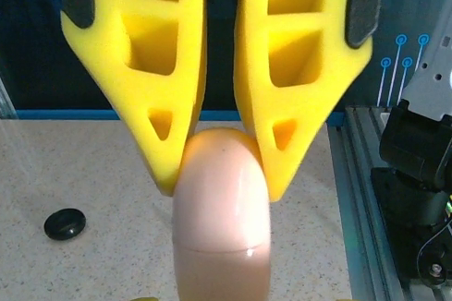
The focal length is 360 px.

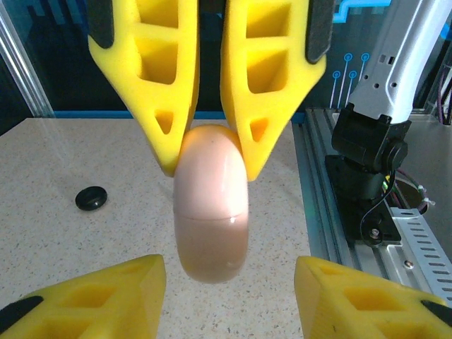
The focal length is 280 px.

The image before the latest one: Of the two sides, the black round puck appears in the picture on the left.
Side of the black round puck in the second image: left.
